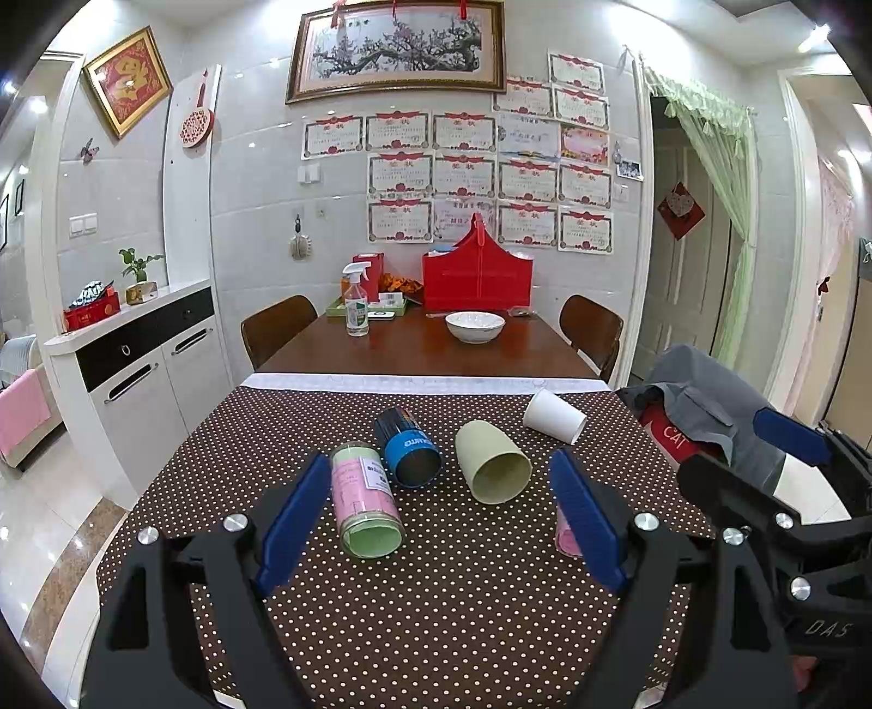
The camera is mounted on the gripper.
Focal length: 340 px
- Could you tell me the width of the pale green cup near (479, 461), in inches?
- Around 3 in.
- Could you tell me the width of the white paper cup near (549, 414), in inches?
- Around 2 in.
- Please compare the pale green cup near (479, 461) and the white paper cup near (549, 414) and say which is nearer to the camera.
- The pale green cup.
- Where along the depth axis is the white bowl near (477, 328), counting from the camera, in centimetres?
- Around 87 cm.
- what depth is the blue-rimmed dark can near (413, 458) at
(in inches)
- Around 16 in.
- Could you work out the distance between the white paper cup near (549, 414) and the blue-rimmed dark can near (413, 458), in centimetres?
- Around 22 cm.
